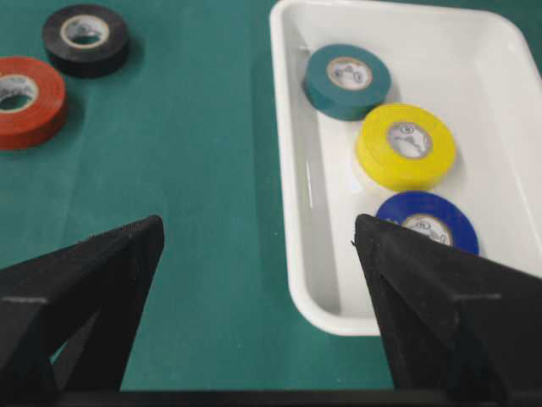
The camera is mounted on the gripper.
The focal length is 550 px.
**Question:** Compare the depth of the point at [38, 33] and the point at [174, 251]. Which is farther?
**Answer:** The point at [38, 33].

**Question:** Depth reading at the point at [347, 163]? (Unit: millimeters)
**Answer:** Approx. 418 millimetres.

**Question:** Tell me which of the point at [422, 329] and the point at [17, 206] sits nearer to the lens.
**Answer:** The point at [422, 329].

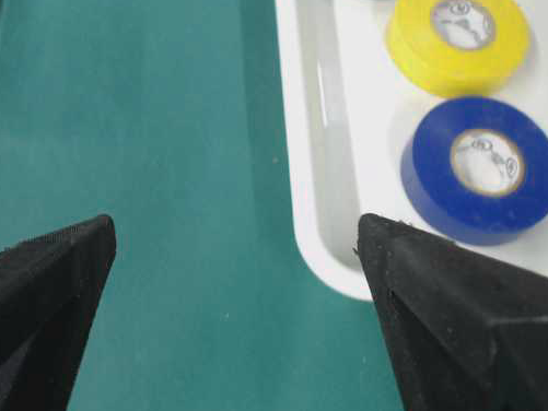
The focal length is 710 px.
**Question:** Depth reading at the point at [458, 115]? (Unit: millimeters)
**Answer:** Approx. 354 millimetres.

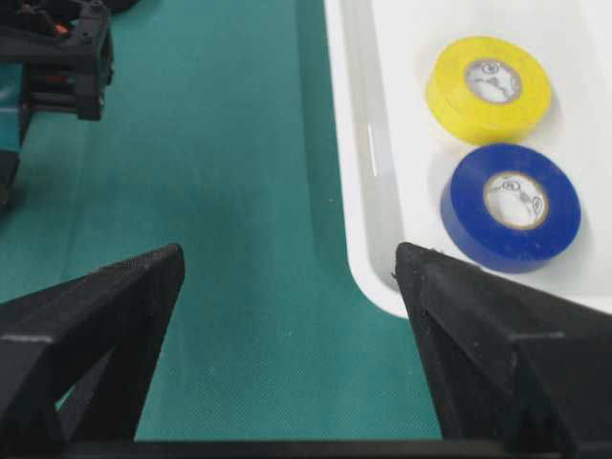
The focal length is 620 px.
**Question:** Depth reading at the point at [558, 277]? (Unit: millimeters)
**Answer:** Approx. 345 millimetres.

